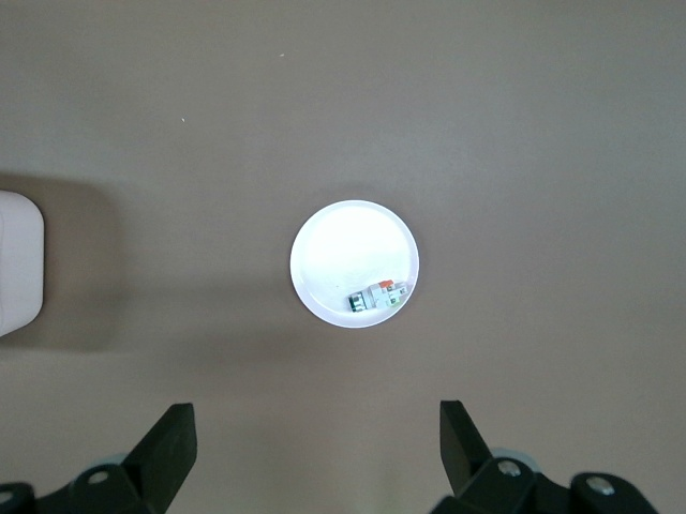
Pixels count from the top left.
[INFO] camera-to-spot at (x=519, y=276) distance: 61.6 centimeters
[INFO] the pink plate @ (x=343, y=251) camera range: 60.2 centimeters
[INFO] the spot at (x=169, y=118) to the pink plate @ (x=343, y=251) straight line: 31.0 centimeters
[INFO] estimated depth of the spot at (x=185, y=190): 59.5 centimeters
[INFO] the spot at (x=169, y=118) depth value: 58.3 centimeters
